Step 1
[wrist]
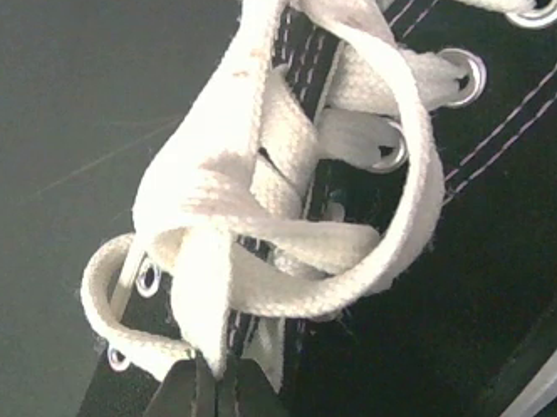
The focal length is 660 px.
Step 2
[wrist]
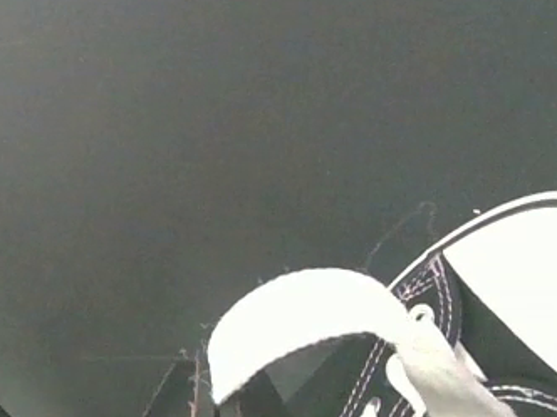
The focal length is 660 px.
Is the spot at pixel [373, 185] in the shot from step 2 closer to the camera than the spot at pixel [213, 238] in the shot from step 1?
no
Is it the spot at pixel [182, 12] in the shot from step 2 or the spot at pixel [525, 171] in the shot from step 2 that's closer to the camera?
the spot at pixel [525, 171] in the shot from step 2
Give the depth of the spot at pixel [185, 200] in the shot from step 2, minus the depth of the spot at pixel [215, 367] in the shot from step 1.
23.8 centimetres
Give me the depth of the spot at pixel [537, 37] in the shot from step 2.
about 28.7 centimetres
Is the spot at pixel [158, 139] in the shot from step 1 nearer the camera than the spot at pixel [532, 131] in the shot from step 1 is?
no
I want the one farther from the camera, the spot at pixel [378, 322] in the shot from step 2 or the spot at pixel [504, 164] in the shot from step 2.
the spot at pixel [504, 164] in the shot from step 2
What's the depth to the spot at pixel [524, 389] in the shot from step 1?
about 10.3 centimetres
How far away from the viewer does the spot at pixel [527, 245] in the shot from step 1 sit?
about 10.1 centimetres
